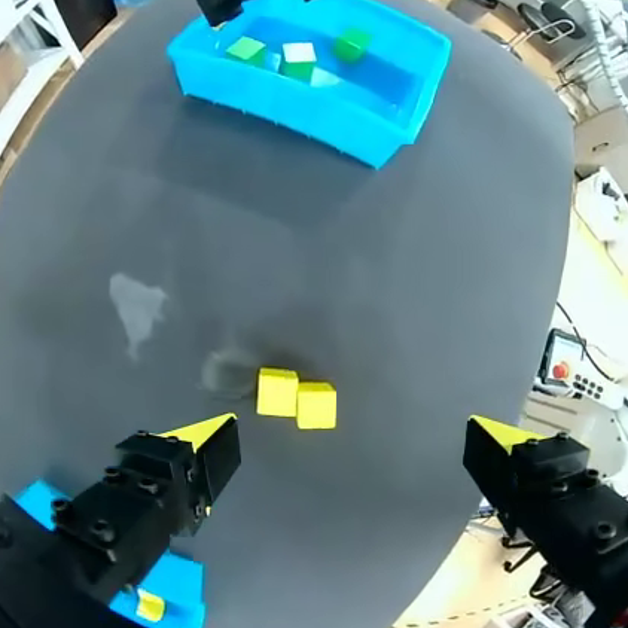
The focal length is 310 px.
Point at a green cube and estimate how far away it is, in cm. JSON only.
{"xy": [244, 49], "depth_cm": 21.3}
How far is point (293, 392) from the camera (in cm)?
22.8
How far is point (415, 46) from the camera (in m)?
0.247
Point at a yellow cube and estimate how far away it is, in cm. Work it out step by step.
Location: (314, 395)
Opposite edges: (298, 406), (335, 406)
Apparent size = 335 - 298 = 37 px
Actual size ≈ 2.9 cm
Depth = focal length * actual size / apparent size = 310 * 2.9 / 37 = 24.3 cm
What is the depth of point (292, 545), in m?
0.255
